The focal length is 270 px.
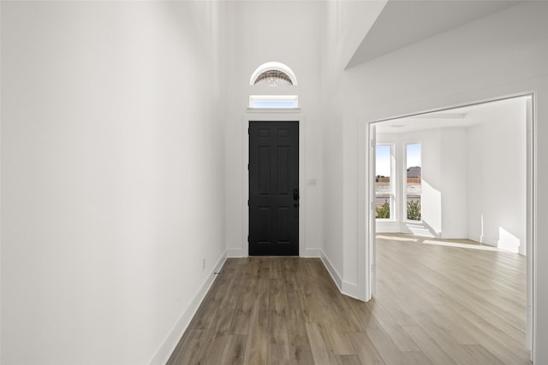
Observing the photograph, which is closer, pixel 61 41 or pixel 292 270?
pixel 61 41

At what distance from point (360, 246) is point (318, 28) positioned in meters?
3.75

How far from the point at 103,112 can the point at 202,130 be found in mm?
1857

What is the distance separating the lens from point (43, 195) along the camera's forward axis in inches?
36.6

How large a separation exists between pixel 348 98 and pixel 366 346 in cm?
252

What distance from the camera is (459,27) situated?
2.28 metres

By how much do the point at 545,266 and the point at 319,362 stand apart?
1.70 metres

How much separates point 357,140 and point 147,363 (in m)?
2.77

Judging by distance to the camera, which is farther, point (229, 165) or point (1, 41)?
point (229, 165)

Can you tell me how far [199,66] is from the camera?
3.00m

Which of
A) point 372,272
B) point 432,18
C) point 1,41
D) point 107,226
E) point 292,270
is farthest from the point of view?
point 292,270

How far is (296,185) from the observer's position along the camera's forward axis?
4695 millimetres

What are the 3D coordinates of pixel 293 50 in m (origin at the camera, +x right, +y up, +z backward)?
(0.33, 2.30, -4.67)

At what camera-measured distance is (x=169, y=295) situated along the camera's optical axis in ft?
6.78

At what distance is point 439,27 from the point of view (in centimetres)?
229

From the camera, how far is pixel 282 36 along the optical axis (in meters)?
4.66

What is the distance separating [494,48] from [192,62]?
2614 millimetres

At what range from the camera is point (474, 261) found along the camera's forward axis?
4480 mm

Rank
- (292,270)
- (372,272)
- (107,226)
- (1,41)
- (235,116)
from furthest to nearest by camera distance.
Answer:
(235,116) → (292,270) → (372,272) → (107,226) → (1,41)

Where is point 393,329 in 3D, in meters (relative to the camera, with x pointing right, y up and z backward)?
(1.07, -1.32, -2.41)

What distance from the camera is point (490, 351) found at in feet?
6.89

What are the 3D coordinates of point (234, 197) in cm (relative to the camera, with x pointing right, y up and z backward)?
(-69, -27, -469)

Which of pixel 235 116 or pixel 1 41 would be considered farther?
pixel 235 116
